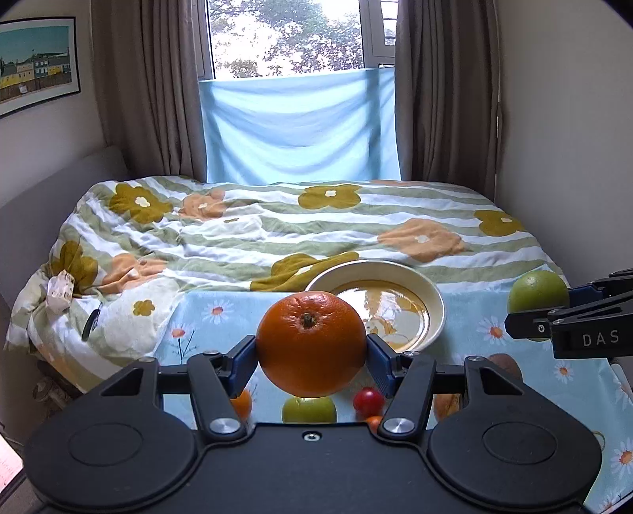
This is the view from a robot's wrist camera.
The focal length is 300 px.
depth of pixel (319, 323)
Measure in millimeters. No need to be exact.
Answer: ~129 mm.
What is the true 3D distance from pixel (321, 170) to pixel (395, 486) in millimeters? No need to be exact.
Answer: ~1694 mm.
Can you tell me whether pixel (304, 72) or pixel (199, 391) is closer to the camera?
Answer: Pixel (199, 391).
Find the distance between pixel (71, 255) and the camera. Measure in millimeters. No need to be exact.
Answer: ~838 mm.
